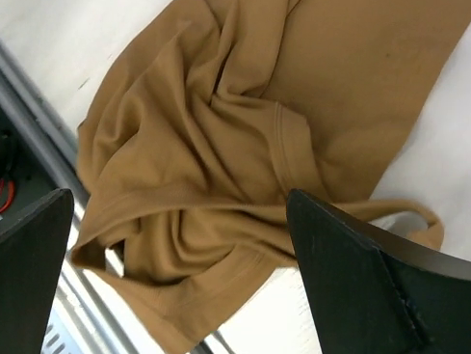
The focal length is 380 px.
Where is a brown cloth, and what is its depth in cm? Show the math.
Location: (287, 72)
Edges: (83, 122), (404, 140)
Span in the image = √((404 - 83)² + (140 - 122)²) = 322 px
Actual span ≈ 25.1 cm
Distance = focal length · actual span / span in the image = 380 · 25.1 / 322 = 29.6 cm
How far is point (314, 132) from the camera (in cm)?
28.1
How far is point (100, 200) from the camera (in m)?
0.305
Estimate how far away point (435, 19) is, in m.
0.262
